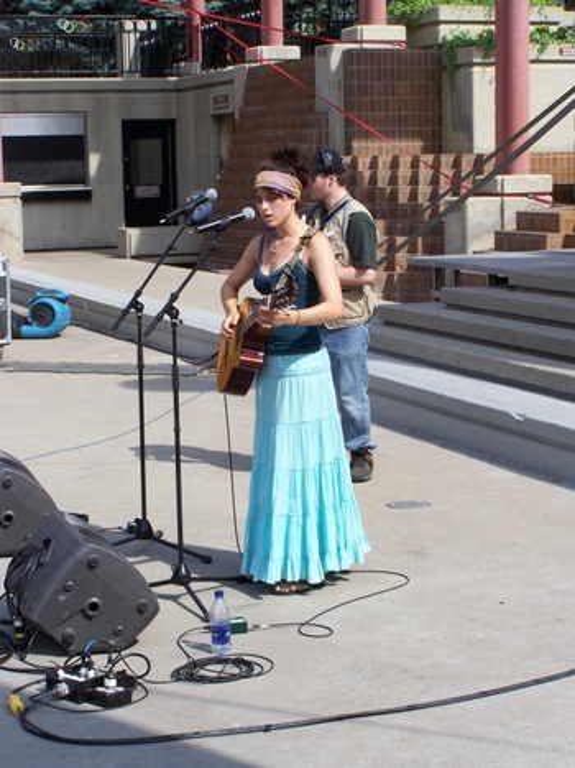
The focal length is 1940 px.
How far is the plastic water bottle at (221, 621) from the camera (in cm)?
723.3
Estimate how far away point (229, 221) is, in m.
8.245
